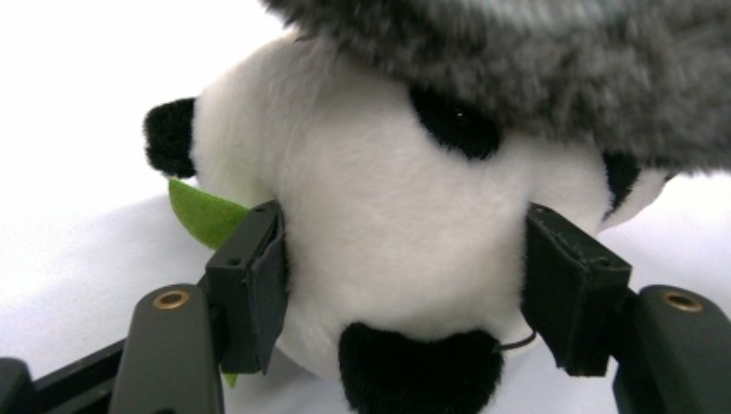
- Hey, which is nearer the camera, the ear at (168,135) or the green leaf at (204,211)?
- The green leaf
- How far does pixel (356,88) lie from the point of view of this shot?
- Around 3.9 inches
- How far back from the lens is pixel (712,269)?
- Around 11.2 inches
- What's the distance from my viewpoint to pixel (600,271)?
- Around 2.6 inches
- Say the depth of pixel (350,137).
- Around 3.8 inches
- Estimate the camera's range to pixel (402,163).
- Around 3.8 inches
